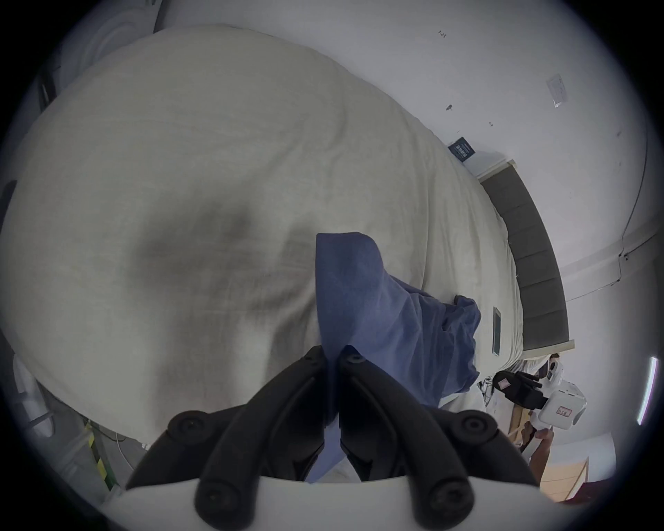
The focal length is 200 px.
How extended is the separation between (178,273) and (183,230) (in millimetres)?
40

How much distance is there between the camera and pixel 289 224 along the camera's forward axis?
0.206m

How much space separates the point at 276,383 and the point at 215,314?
111mm

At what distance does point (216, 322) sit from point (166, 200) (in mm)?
130

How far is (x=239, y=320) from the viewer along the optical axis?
0.157 meters

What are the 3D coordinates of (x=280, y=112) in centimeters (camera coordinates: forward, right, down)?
(24.6, -8.3, -24.7)

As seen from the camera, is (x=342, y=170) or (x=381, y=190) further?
(x=381, y=190)

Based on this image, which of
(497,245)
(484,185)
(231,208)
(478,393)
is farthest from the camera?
(484,185)

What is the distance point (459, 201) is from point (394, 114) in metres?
0.377

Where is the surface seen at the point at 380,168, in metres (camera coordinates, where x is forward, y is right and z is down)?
(0.331, 0.091, -0.182)

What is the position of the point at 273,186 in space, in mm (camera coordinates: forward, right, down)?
(207, -67, -92)

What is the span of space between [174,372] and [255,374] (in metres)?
0.074

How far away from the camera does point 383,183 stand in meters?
0.319

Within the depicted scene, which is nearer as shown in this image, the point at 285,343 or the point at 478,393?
the point at 285,343

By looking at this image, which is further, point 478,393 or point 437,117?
point 437,117

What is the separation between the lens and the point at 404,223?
317 mm

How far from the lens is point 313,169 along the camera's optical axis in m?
0.245

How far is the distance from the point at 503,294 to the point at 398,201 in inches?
27.36

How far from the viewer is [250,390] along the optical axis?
0.146 m

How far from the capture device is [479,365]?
384 mm

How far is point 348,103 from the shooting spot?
371mm

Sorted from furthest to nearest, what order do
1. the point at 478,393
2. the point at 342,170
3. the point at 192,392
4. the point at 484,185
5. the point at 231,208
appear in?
the point at 484,185 > the point at 478,393 > the point at 342,170 > the point at 231,208 > the point at 192,392

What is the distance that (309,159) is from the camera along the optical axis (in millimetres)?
246
